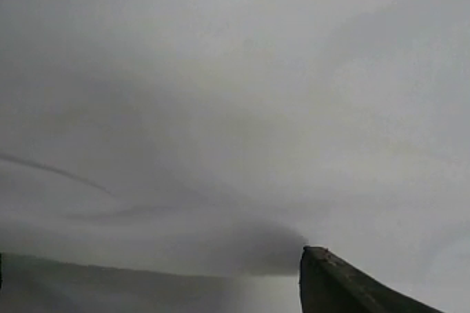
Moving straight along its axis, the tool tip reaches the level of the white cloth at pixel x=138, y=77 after 3.3 cm.
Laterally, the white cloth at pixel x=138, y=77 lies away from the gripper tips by 0.2 cm left.
